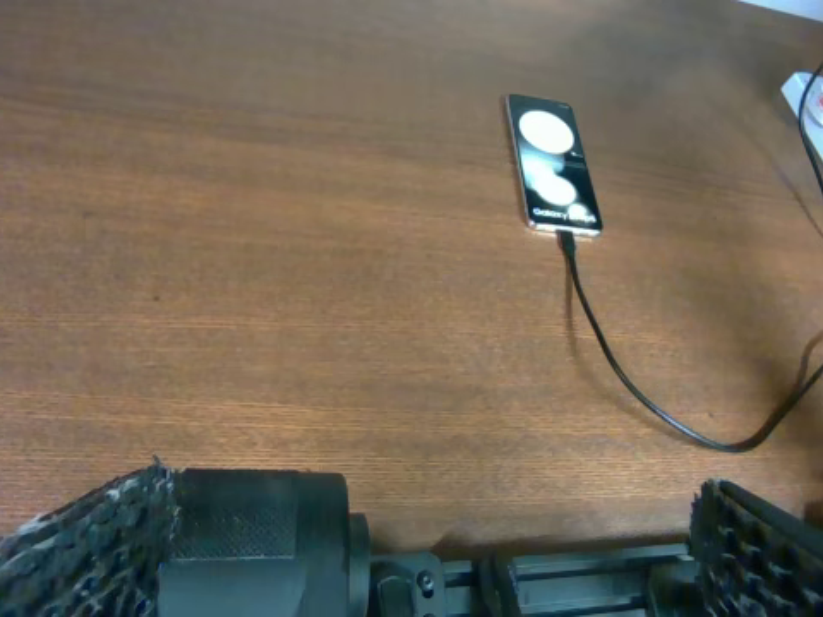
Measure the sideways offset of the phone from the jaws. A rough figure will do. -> Right 10 cm
